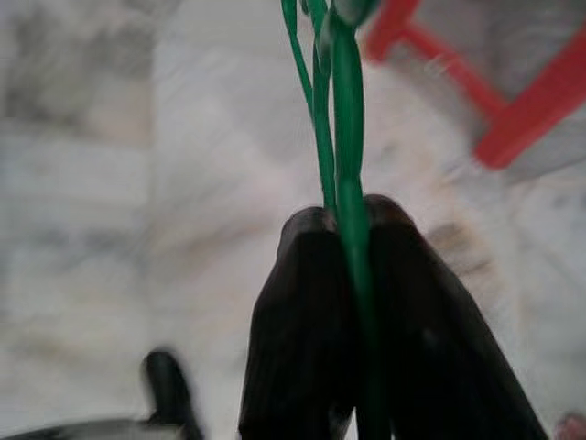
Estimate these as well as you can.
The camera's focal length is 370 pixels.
The surface at (134, 337) lies at roughly 65.7 cm from the camera.
Straight-line distance, the surface at (257, 154) to the surface at (497, 170): 42.8 cm.
The segment joining the surface at (484, 190) and the surface at (131, 324) has a length of 67.2 cm.
Depth-wise, of the surface at (255, 345) and the surface at (131, 324), the nearer is the surface at (255, 345).
Out of the surface at (497, 170) and the surface at (378, 380), closest to the camera is the surface at (378, 380).
The straight-line distance between the surface at (378, 380) and the surface at (255, 345) is 2.3 cm.
The surface at (257, 154) lies at roughly 67.6 cm from the camera.
